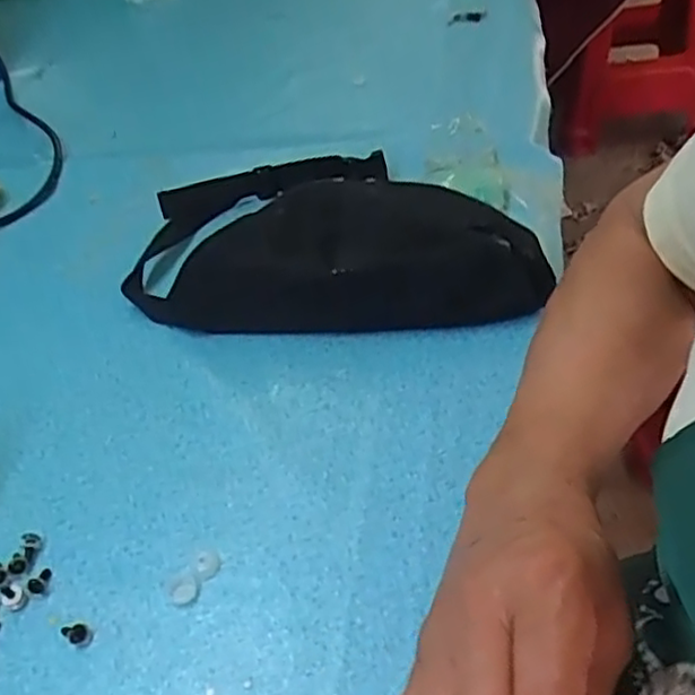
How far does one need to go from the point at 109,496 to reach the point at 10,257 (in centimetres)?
28.5

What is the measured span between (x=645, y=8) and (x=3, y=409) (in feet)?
7.347

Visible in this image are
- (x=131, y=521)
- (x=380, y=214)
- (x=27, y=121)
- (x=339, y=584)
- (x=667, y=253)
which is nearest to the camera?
(x=667, y=253)

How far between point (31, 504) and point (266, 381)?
0.557 feet

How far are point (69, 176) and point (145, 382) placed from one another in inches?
10.90

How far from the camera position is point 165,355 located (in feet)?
1.815

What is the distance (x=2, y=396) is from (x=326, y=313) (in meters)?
0.239

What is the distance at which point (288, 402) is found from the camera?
516 mm

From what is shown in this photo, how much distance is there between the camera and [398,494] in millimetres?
453

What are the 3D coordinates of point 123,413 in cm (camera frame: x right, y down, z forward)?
(-15.5, 4.5, 52.5)

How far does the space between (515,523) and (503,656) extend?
0.177 feet

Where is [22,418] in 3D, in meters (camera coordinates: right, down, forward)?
(-0.227, 0.050, 0.530)

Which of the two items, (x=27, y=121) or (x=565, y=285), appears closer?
(x=565, y=285)

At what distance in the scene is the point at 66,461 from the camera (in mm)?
502

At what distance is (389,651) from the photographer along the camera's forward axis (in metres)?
0.385

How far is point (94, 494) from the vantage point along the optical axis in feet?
1.572

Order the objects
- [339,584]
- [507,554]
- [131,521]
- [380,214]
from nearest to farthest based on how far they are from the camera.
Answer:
[507,554] < [339,584] < [131,521] < [380,214]

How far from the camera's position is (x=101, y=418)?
1.719ft

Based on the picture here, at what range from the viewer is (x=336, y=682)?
1.242 feet

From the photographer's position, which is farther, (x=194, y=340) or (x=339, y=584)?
(x=194, y=340)

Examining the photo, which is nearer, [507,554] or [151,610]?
[507,554]

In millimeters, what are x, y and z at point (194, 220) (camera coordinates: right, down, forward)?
(-136, -113, 682)

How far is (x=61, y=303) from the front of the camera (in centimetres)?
61.6
